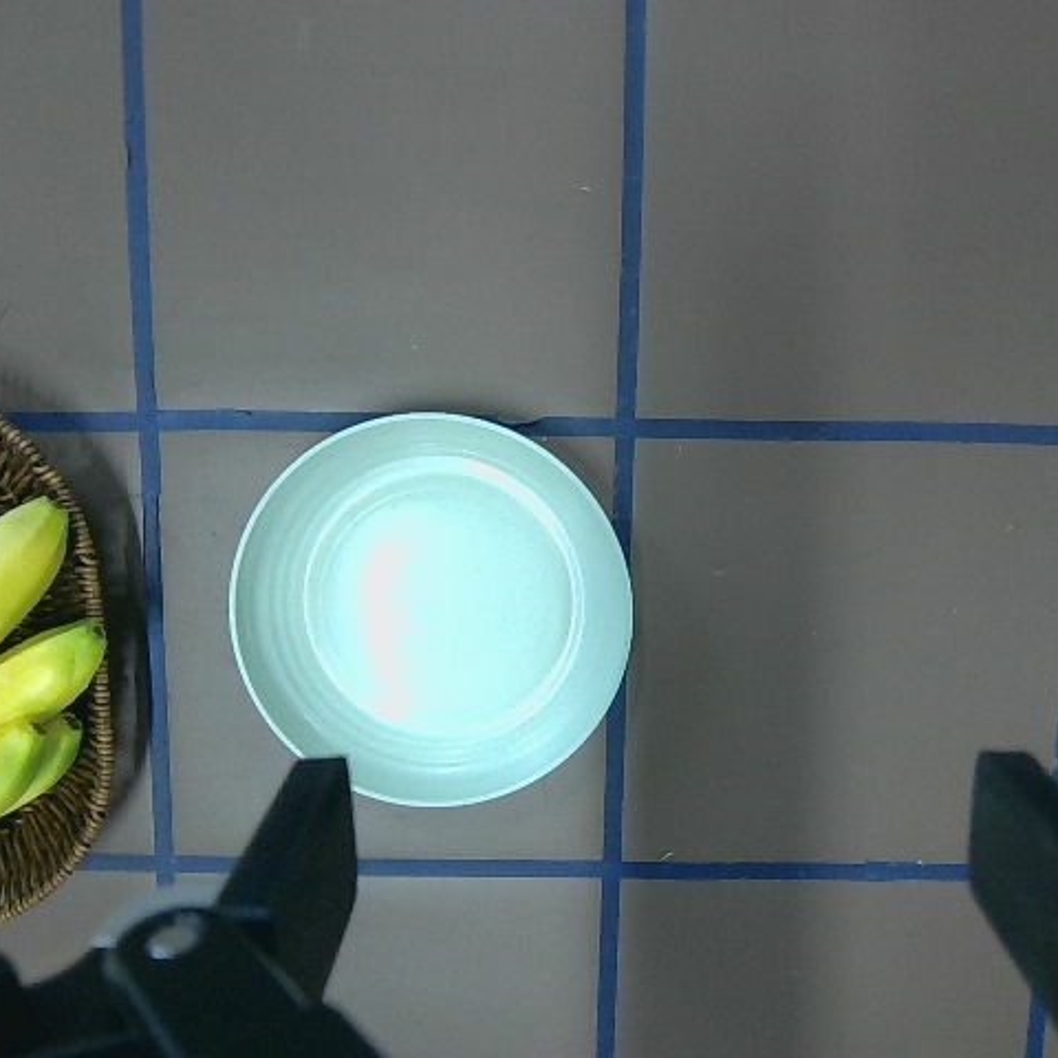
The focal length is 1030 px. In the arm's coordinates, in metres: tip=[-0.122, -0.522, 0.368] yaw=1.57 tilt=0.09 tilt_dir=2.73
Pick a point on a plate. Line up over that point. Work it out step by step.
Plate: at (433, 589)
Where the gripper would land: (602, 516)
Error right in the image ≈ -0.086 m
Error up in the image ≈ -0.039 m
Image right, in the arm's axes = (cos(yaw), sin(yaw)) = (cos(1.57), sin(1.57)) = (0.001, 1.000)
Image up, in the arm's axes = (-sin(yaw), cos(yaw)) = (-1.000, 0.001)
Move = error right * image right + error up * image up = -0.086 * (0.001, 1.000) + (-0.039) * (-1.000, 0.001) = (0.039, -0.086) m
Target = tip + move = (-0.122, -0.522) + (0.039, -0.086) = (-0.083, -0.608) m
Distance to move = sqrt(0.039^2 + (-0.086)^2) = 0.094 m
Lined up before moving (within 0.02 m)? 0.094 >= 0.02, so no
